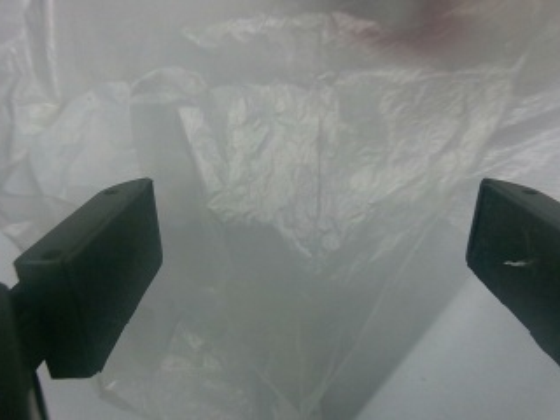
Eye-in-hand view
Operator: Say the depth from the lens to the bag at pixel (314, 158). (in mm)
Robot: Its depth is about 168 millimetres.
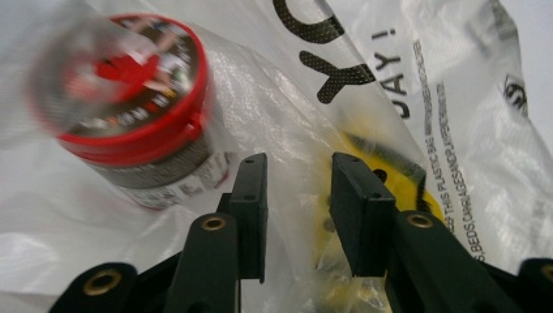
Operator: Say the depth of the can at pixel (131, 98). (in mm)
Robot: Its depth is about 98 millimetres.
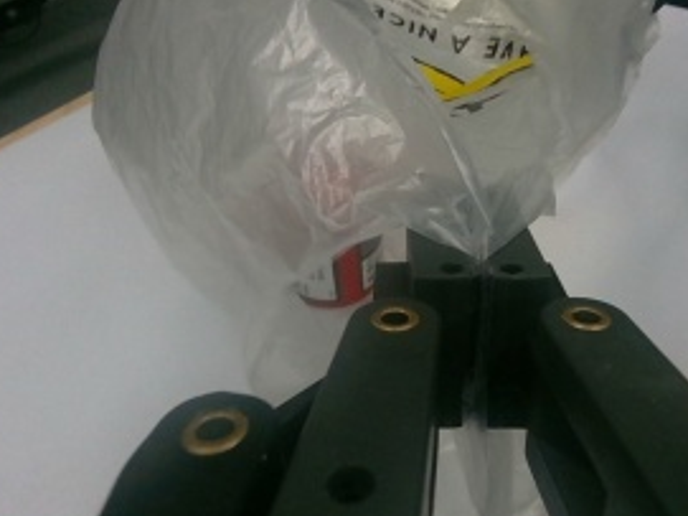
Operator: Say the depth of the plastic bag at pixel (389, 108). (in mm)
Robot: Its depth is about 121 millimetres.
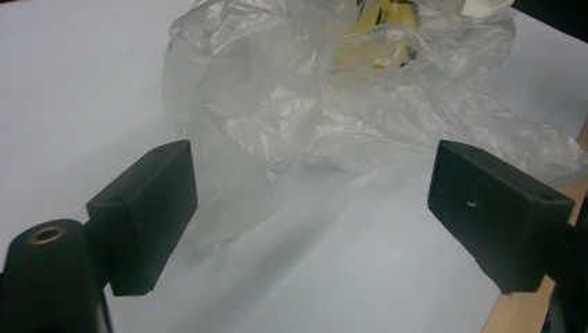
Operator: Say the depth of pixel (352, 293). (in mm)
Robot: Its depth is about 209 millimetres.
